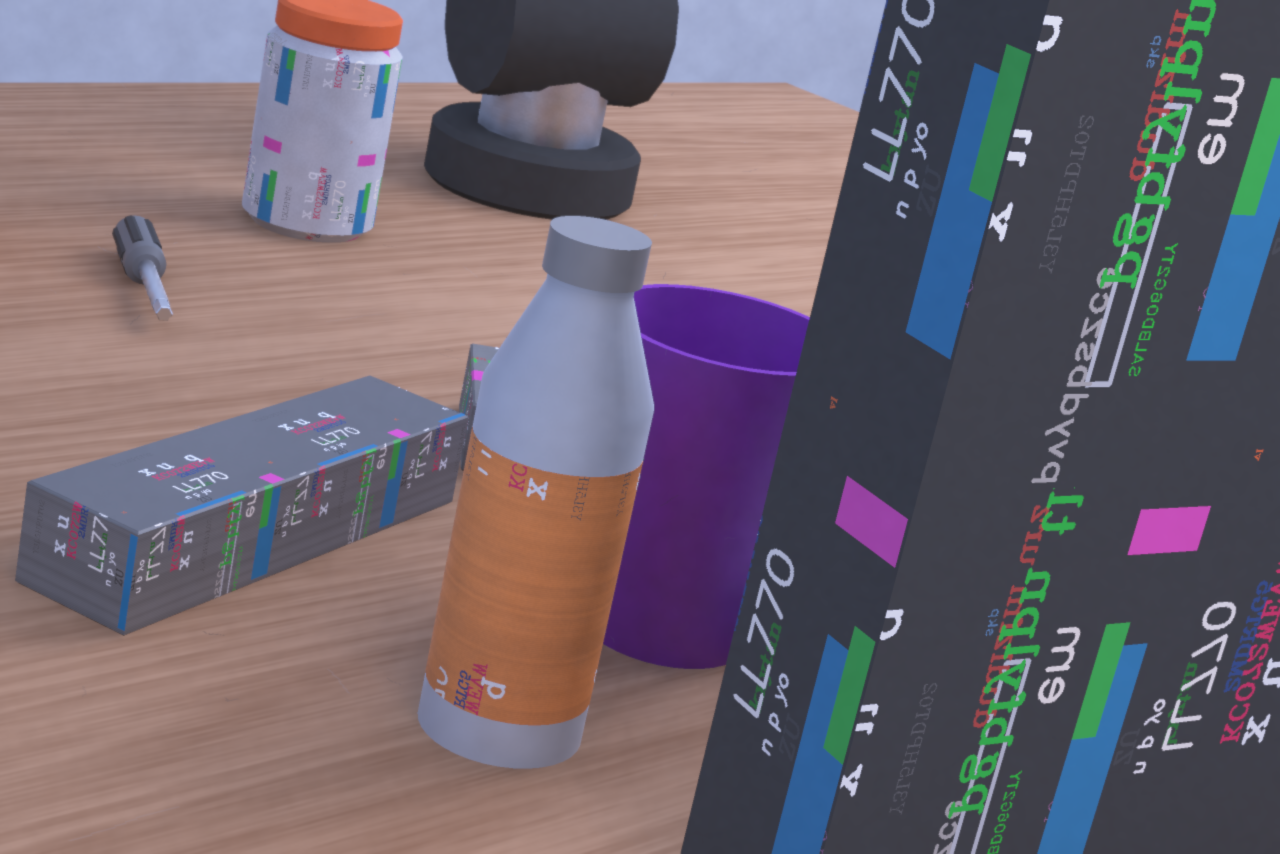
As seen in the photo, which lies farther from the camera: the jar @ 323,119 or the bottle @ 544,509?
=> jar
Does the cup @ 701,468 lie farther from the camera than point 236,26? Write 1 for yes and 0 for no.
=> 0
What distance separates point 686,189 from the camera in cm? Roughly is fine. Number only.
=> 141
Distance, the box @ 235,501 to the cup @ 701,468 in cm? Roughly is fine. Number only.
=> 15
